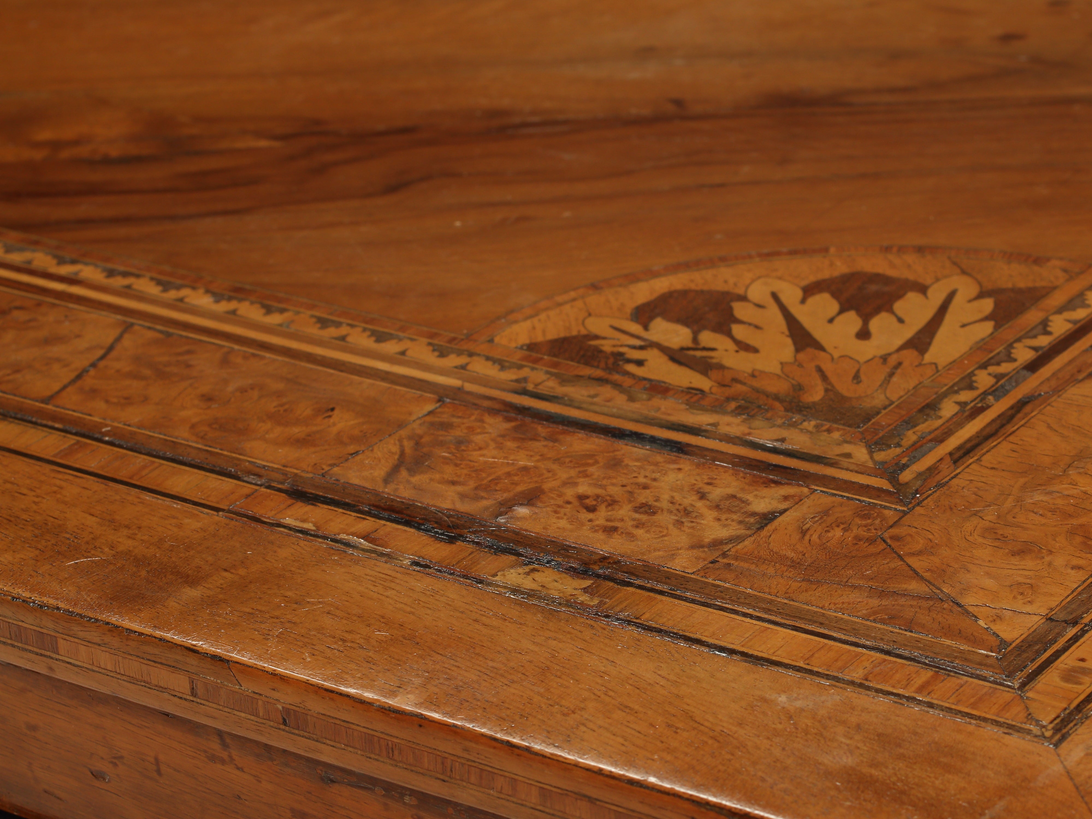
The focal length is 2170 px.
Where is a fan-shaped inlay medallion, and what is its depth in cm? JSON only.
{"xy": [785, 342], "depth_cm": 47.7}
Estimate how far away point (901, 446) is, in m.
0.440
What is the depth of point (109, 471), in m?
0.439
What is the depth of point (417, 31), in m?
0.635
